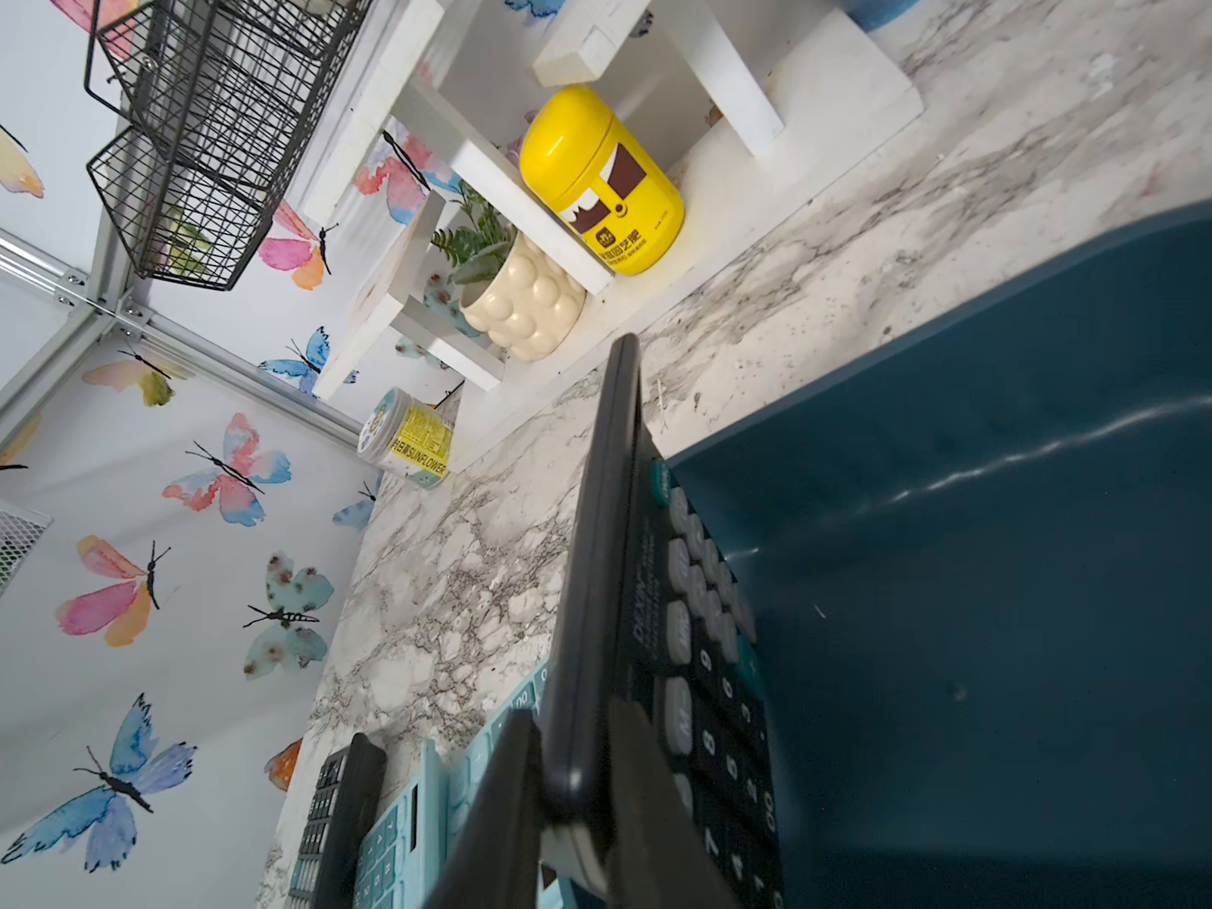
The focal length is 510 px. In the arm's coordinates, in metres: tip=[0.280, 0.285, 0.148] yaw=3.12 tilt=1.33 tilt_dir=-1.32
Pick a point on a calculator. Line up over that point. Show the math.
Calculator: at (656, 638)
Spot straight below the gripper: (882, 834)
Error right in the picture ≈ 0.009 m (measured parallel to the ground, though from here the point appears left of the landing spot)
Error up in the picture ≈ 0.022 m
Picture right, in the arm's axes = (cos(yaw), sin(yaw)) = (cos(3.12), sin(3.12)) = (-1.000, 0.022)
Picture up, in the arm's axes = (-sin(yaw), cos(yaw)) = (-0.022, -1.000)
Move = error right × picture right + error up × picture up = 0.009 × (-1.000, 0.022) + 0.022 × (-0.022, -1.000) = (-0.009, -0.022) m
New position = tip + move = (0.280, 0.285) + (-0.009, -0.022) = (0.271, 0.263) m
Length of the move = √((-0.009)² + (-0.022)²) = 0.024 m
Lined up before the move (within 0.02 m)? 0.024 ≥ 0.02, so no
